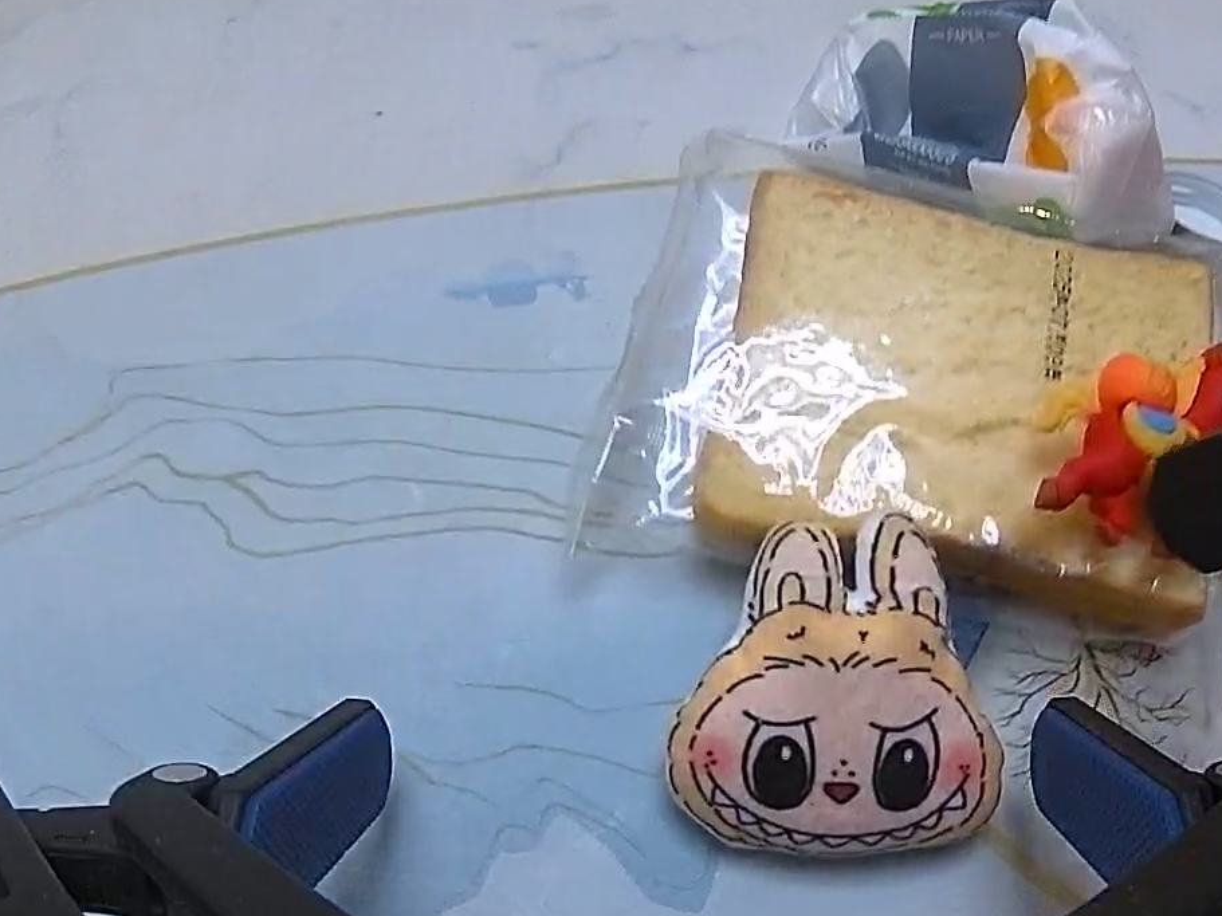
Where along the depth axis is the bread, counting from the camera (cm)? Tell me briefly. Roughly 18.8 cm from the viewpoint.
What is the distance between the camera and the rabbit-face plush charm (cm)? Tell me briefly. Roughly 14.4 cm from the viewpoint.
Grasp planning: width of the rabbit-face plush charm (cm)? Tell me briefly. Approximately 4.4 cm.
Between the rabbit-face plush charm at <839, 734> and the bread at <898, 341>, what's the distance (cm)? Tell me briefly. Around 7.9 cm, point to point.
